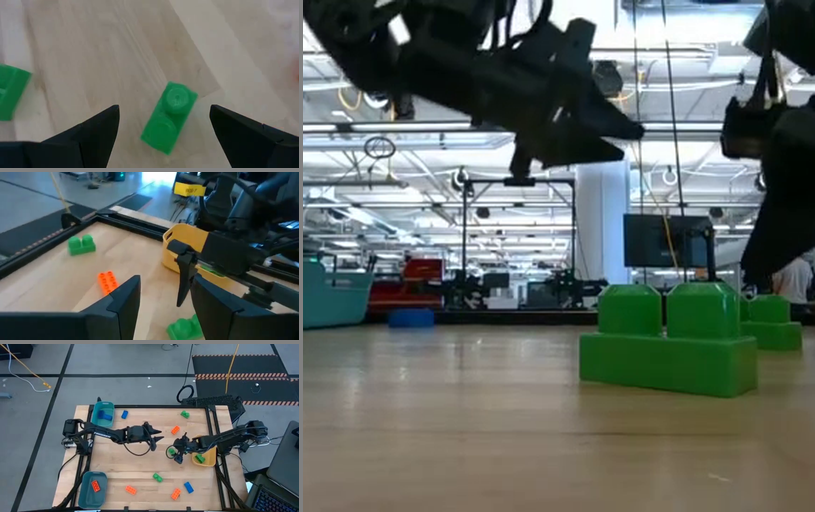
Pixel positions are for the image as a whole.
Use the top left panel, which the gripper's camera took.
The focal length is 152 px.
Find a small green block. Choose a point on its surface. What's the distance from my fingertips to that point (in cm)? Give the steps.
Where the fingertips would meet: at (165, 111), depth ~ 10.9 cm
Small green block: at (169, 116), depth ~ 12.7 cm
Ahead = object depth - fingertip depth = 12.7 - 10.9 = 1.8 cm
Right of the fingertips ~ 0.5 cm
Down from the fingertips ~ 0.8 cm
Distance = sqrt(ahead**2 + right**2 + down**2) = sqrt(1.8**2 + 0.5**2 + 0.8**2) = 2.0 cm
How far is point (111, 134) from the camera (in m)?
0.089
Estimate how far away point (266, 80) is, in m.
0.150
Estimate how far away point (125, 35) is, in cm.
18.5
